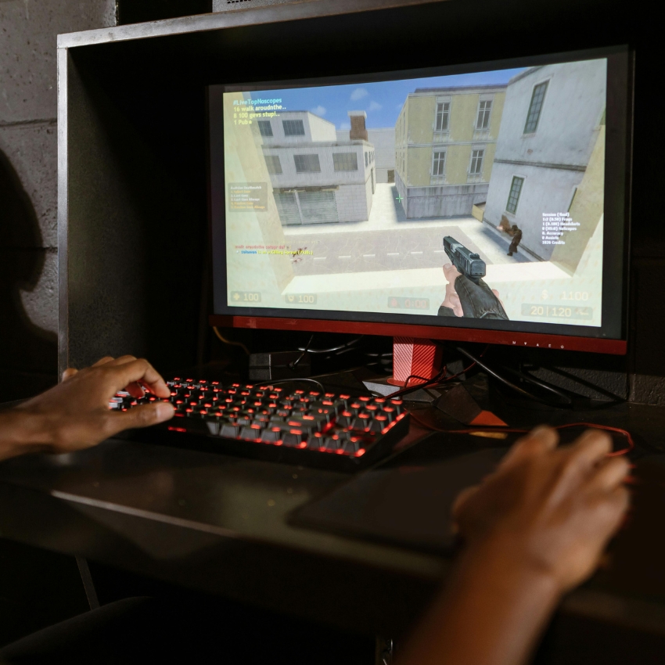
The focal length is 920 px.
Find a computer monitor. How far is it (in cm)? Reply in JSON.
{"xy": [428, 203], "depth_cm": 114.7}
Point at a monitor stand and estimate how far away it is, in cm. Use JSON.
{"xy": [415, 361], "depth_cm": 120.5}
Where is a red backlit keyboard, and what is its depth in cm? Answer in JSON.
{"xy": [281, 422], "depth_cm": 94.1}
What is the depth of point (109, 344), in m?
1.23
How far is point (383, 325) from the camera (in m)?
1.18
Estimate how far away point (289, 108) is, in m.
1.20
